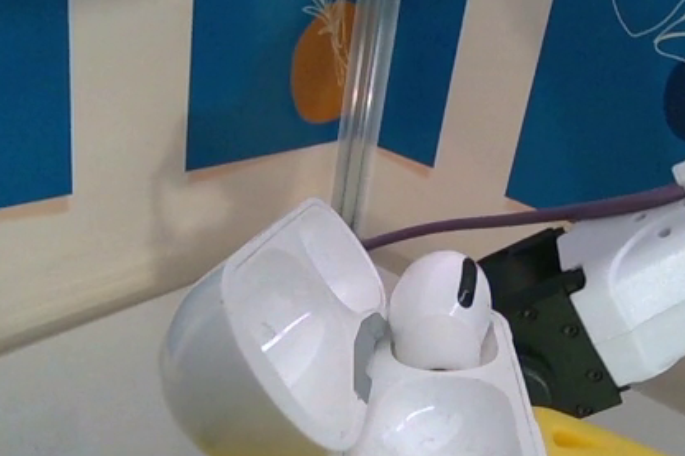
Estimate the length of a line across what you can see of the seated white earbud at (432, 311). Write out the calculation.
Actual size ~ 1.3 cm
Endpoints: (389, 311), (489, 311)
Apparent size = 489 - 389 = 100 px
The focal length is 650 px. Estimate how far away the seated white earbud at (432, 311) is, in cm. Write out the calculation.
Distance = focal length * actual size / apparent size = 650 * 1.3 / 100 = 8.4 cm
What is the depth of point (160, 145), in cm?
66.7
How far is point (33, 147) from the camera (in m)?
0.558
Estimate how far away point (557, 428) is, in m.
0.078
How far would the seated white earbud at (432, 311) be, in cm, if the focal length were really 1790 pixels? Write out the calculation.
Distance = focal length * actual size / apparent size = 1790 * 1.3 / 100 = 23.3 cm
